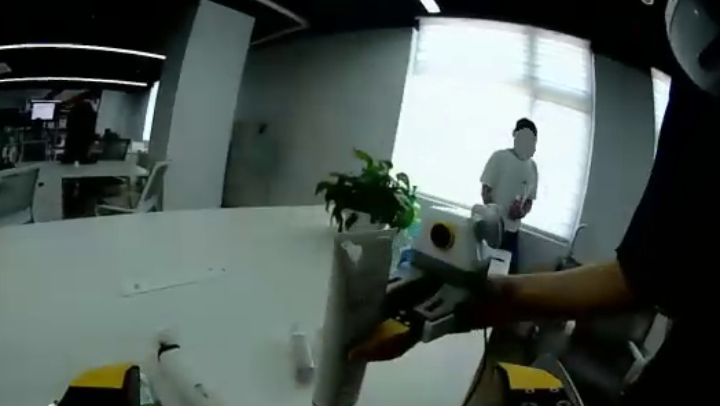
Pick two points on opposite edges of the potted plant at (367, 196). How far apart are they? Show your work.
Physical size ≈ 30.6 cm
Endpoints: (346, 173), (398, 229)
Apparent size = sqrt((398 - 346)^2 + (229 - 173)^2) = 76 px
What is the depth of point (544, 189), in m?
1.789
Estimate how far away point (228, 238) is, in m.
0.926
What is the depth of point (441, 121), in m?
2.299
